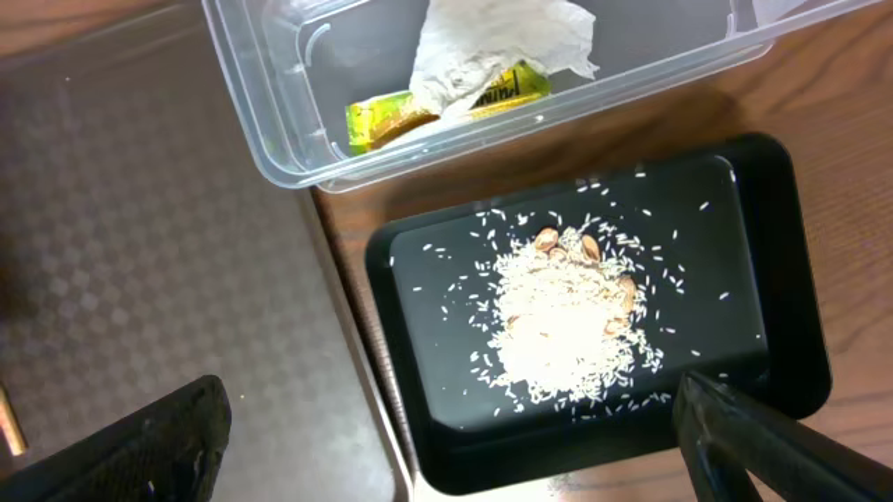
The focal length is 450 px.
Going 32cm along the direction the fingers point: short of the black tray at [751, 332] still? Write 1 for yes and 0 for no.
0
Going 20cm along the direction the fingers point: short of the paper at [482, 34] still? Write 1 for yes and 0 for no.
1
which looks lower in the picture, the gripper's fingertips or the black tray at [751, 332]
The gripper's fingertips are lower in the picture.
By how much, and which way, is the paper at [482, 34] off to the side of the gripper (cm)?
About 2.3cm right.
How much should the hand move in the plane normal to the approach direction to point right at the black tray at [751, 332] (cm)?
Go 22.3cm right and 11.9cm down.
